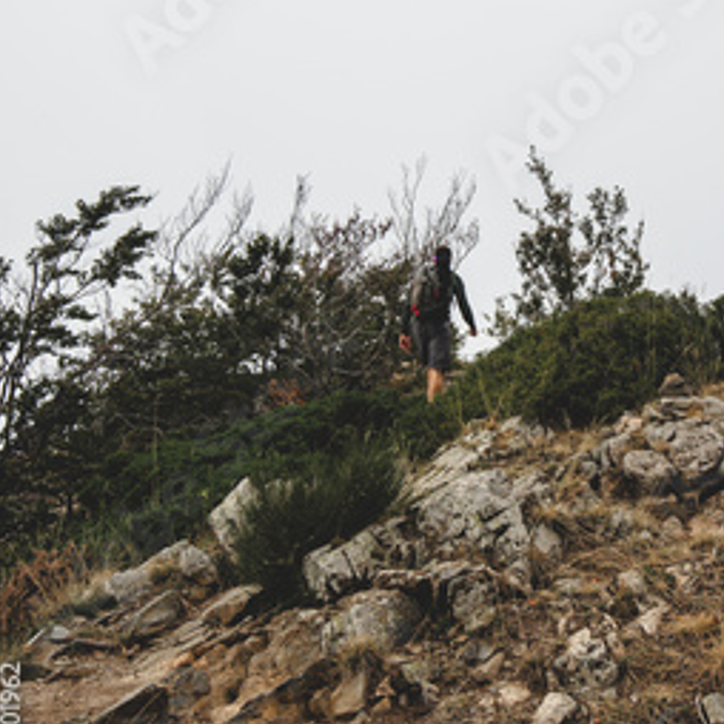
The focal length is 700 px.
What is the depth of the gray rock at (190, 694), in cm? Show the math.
Endpoints: (168, 710), (207, 672)
Physical size ~ 32.8 cm
Size in the image = sqrt((207 - 168)**2 + (710 - 672)**2) = 54 px
Depth = focal length * physical size / size in the image = 700 * 32.8 / 54 = 425.2 cm
